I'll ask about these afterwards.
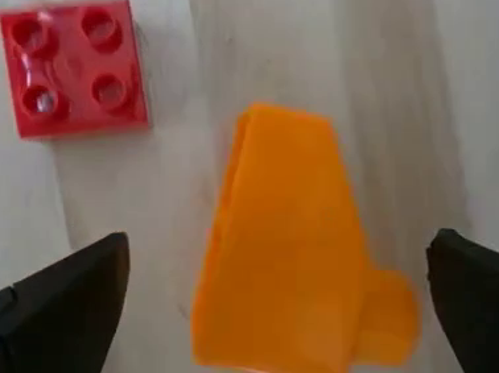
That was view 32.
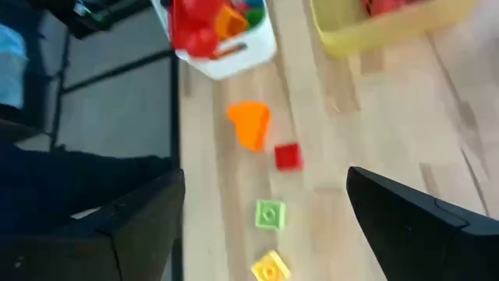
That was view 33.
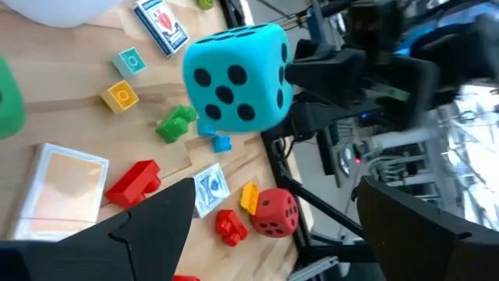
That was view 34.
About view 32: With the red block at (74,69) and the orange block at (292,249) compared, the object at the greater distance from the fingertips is the red block.
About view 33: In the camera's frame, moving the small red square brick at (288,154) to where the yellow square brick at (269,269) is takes 2.7 cm to the left, 13.2 cm down and 2.9 cm back.
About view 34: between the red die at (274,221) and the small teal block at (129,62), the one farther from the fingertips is the red die.
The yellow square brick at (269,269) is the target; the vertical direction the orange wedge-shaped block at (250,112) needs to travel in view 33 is down.
